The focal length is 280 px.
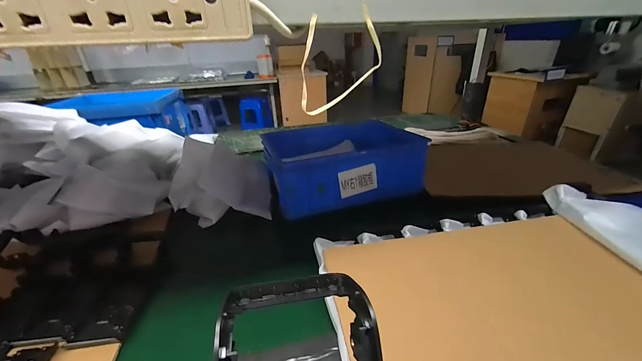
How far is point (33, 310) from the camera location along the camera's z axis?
459mm

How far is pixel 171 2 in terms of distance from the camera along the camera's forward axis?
0.574 feet

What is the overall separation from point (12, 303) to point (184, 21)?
605 millimetres

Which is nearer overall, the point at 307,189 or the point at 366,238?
the point at 366,238

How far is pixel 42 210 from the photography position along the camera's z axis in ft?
2.071

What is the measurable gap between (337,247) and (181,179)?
0.434m

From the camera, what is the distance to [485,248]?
0.473 metres

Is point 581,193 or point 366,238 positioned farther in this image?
point 581,193

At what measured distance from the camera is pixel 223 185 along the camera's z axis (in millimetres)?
684

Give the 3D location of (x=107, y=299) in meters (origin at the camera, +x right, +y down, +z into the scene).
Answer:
(-0.372, 0.208, 0.481)

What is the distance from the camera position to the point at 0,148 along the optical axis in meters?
0.854

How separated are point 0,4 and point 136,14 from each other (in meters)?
0.068

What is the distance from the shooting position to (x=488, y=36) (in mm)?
1255

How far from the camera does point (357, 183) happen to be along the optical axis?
0.696 m

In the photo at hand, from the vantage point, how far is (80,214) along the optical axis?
0.618m

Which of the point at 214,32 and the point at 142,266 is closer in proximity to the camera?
the point at 214,32

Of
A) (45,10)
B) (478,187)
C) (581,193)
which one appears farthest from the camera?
(478,187)

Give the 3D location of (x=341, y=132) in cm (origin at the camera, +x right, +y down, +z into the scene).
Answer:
(7.0, -16.2, 92.2)

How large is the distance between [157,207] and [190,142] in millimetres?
185

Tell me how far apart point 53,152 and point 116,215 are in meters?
0.464

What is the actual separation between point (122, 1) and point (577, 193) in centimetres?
80.6

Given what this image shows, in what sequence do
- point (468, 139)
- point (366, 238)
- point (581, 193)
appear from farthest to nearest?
point (468, 139) → point (581, 193) → point (366, 238)

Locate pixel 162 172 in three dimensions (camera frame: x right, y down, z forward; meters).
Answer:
(-0.506, -0.025, 0.881)
